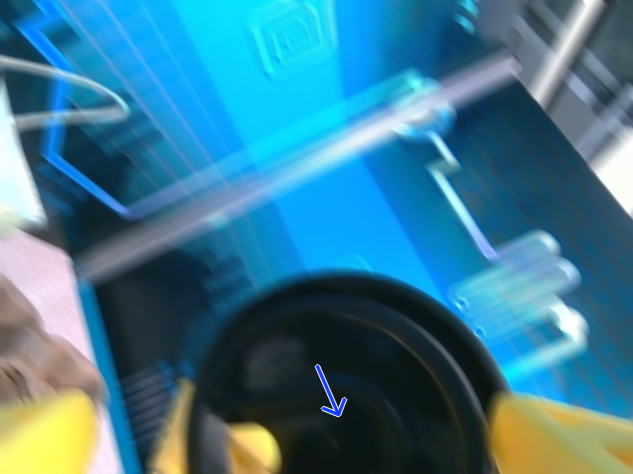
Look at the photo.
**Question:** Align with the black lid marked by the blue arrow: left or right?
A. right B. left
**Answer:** A

